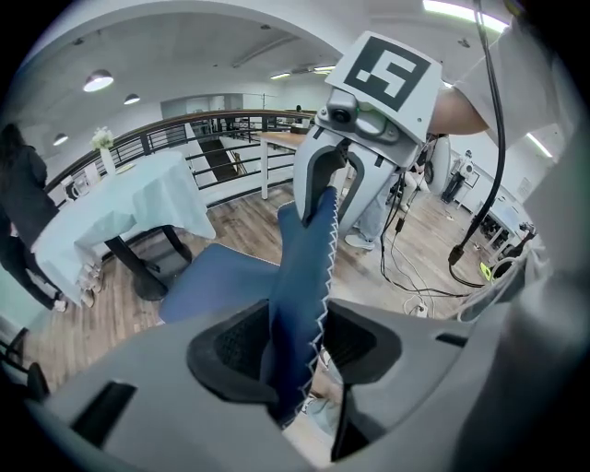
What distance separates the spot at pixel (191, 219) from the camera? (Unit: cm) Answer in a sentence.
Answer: Along the camera's viewing axis, the spot at pixel (191, 219) is 64.6 cm out.
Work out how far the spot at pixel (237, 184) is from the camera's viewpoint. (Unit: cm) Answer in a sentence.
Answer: The depth of the spot at pixel (237, 184) is 171.2 cm.
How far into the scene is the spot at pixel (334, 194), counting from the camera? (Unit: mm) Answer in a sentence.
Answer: The distance between the lens and the spot at pixel (334, 194) is 153 mm.
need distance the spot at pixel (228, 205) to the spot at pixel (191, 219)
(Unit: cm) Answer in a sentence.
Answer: Taking depth into account, the spot at pixel (228, 205) and the spot at pixel (191, 219) are 95.4 cm apart.
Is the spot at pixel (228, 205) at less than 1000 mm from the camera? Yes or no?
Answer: no
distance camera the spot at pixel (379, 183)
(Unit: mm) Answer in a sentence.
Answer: From the lens, the spot at pixel (379, 183) is about 110 mm away.
